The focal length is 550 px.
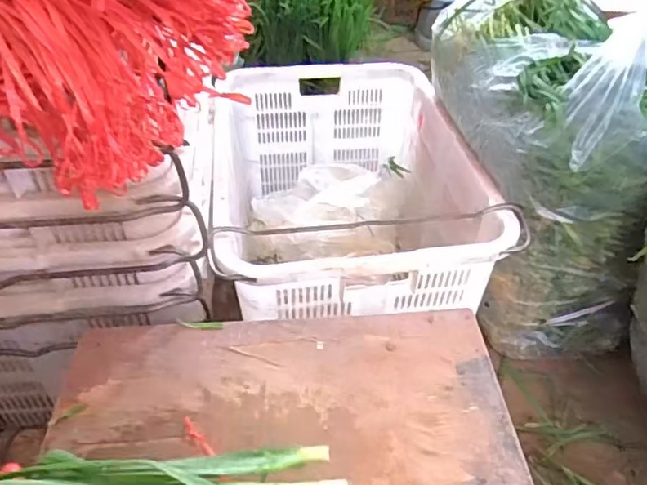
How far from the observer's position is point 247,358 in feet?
2.196

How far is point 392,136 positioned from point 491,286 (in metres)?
0.580

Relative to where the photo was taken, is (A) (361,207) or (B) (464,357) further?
(A) (361,207)

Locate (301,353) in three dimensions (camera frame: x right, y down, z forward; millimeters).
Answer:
(-27, 135, 675)

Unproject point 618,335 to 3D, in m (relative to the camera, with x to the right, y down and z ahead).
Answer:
(0.570, 0.179, 1.037)

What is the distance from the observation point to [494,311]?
41.00 inches

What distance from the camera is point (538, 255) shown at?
92.4 cm

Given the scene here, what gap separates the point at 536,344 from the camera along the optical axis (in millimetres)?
1124

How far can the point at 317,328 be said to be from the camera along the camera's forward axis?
2.305 ft

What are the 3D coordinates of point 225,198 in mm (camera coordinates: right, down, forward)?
(-161, -72, 918)

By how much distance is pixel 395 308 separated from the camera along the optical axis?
2.930 ft

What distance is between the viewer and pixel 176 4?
447mm

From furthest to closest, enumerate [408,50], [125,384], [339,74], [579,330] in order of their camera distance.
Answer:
[408,50], [339,74], [579,330], [125,384]

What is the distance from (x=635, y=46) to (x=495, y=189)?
299 millimetres

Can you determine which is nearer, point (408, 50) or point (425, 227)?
point (425, 227)

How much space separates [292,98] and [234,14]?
93.8 cm

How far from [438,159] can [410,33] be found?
167.4 centimetres

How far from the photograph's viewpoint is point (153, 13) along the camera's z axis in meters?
0.452

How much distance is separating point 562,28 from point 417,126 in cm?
41.3

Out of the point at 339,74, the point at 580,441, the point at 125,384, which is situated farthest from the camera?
the point at 339,74

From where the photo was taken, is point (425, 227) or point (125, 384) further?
point (425, 227)

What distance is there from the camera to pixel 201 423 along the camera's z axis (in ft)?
1.974

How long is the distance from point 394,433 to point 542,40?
764mm
